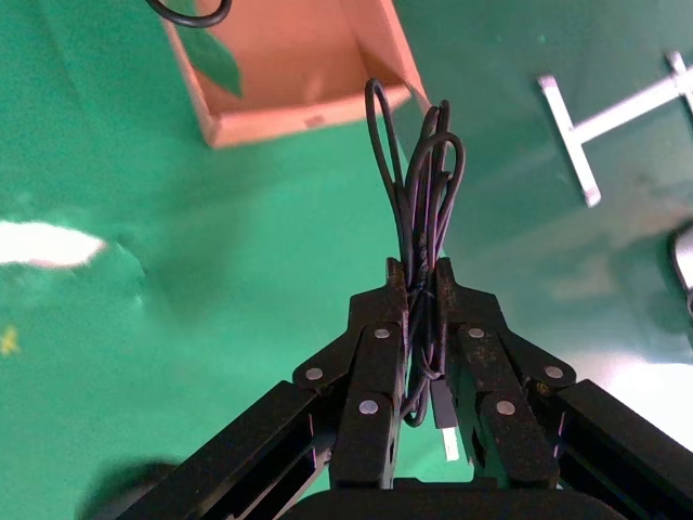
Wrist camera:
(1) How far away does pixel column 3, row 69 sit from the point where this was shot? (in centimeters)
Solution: The distance between the lens and pixel column 3, row 69 is 34.8 cm.
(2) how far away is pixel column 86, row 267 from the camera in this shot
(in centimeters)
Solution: The range from the camera to pixel column 86, row 267 is 34.2 cm.
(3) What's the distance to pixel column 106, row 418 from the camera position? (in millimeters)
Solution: Along the camera's viewing axis, pixel column 106, row 418 is 330 mm out.
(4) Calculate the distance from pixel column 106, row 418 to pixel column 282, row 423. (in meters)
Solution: The direct distance between pixel column 106, row 418 and pixel column 282, row 423 works out to 0.294 m.
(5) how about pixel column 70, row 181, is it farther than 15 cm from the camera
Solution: Yep.
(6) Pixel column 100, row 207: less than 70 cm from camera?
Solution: Yep.
